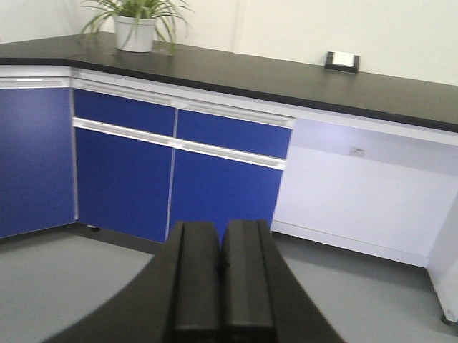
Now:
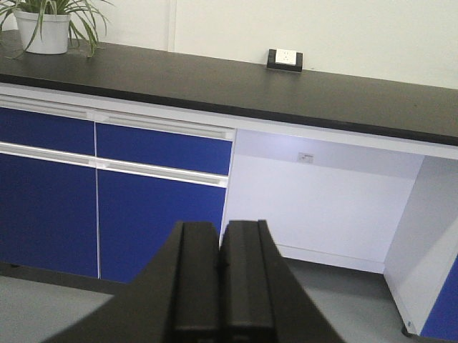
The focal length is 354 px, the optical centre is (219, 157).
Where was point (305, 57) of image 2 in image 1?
[362, 60]
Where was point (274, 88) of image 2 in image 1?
[331, 85]
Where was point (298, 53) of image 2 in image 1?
[355, 56]
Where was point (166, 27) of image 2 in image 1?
[233, 30]
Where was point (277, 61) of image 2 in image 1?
[334, 62]
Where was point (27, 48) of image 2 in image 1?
[122, 46]
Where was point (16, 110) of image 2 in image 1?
[114, 96]
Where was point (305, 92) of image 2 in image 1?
[360, 90]
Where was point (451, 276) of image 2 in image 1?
out of view
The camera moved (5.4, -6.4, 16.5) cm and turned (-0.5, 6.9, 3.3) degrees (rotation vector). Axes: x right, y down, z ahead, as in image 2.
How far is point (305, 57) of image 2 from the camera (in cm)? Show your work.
Same point in image 1: (362, 60)
Lens distortion: small
With the camera's turn undone = (362, 60) rotated by (0.5, -6.9, -3.3) degrees = (309, 54)
Shift in x = 309 - 305 = 4 px, too small to triangulate
Estimated depth ~ 153.1 cm
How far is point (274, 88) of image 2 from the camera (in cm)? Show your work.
Same point in image 1: (331, 85)
Lens distortion: small
With the camera's turn undone = (331, 85) rotated by (0.5, -6.9, -3.3) degrees = (282, 79)
Shift in y = 79 - 88 = -9 px, too small to triangulate
Estimated depth ~ 113.4 cm
